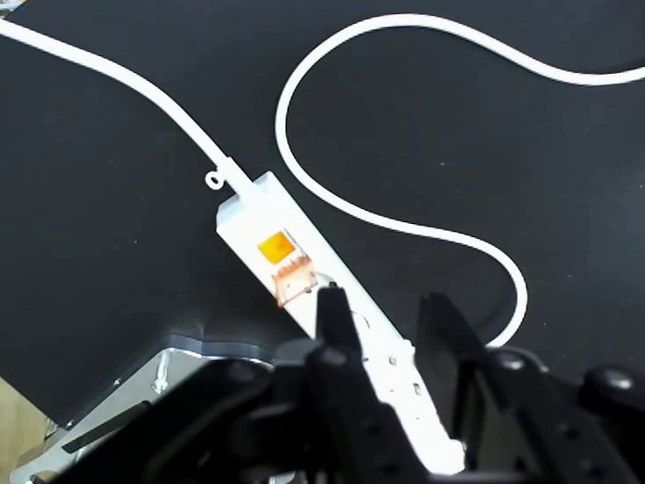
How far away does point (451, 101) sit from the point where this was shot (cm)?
It's roughly 45.2 centimetres from the lens.
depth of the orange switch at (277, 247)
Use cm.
Estimated at 45.6 centimetres.
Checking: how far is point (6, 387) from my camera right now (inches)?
About 55.6 inches.
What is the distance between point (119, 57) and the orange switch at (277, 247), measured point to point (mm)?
That's roughly 165 millimetres.
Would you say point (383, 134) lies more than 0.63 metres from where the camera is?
Nope.
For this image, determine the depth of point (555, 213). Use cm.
Its depth is about 50.4 centimetres.
